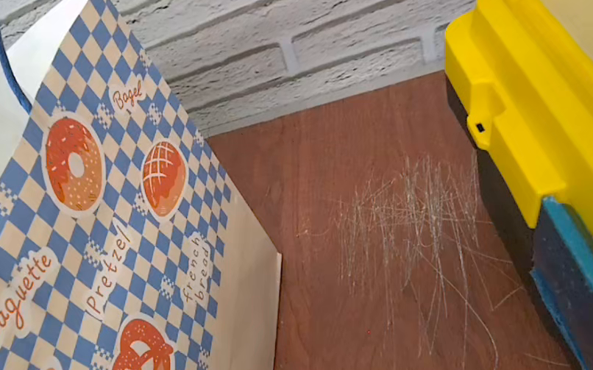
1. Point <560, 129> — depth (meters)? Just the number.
0.252
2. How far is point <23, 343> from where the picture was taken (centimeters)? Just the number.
18.2
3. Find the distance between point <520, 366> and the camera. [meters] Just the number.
0.360
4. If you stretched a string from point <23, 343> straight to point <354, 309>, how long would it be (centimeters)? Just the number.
28.7
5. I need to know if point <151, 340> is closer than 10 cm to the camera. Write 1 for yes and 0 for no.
0
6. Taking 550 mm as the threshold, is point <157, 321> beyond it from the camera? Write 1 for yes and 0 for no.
0
